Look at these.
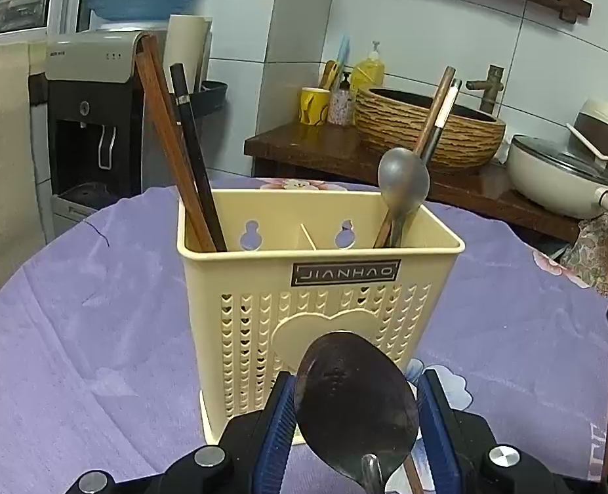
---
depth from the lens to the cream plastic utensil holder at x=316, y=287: 185 mm
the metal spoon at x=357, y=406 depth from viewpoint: 108 mm
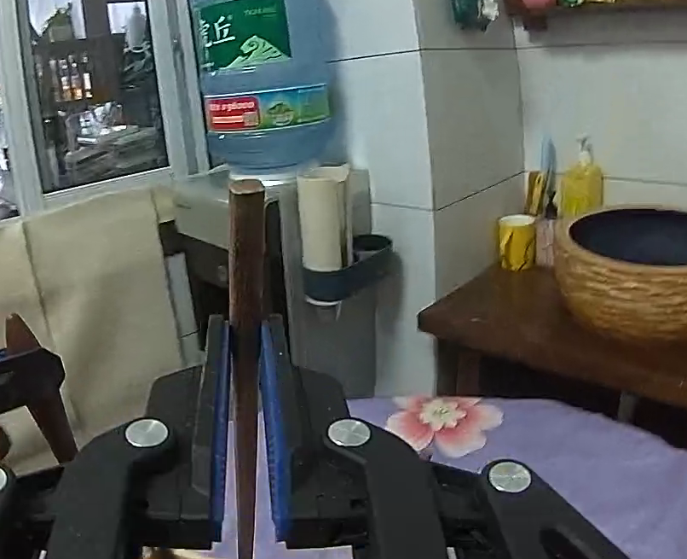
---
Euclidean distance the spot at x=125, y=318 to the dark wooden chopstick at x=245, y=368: 1096 mm
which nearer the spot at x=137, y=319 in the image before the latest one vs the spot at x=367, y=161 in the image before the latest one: the spot at x=137, y=319 in the image before the latest one
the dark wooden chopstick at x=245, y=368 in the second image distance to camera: 120 mm
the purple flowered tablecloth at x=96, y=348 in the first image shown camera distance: 302 mm
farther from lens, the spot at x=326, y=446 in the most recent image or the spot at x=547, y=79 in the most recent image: the spot at x=547, y=79 in the most recent image
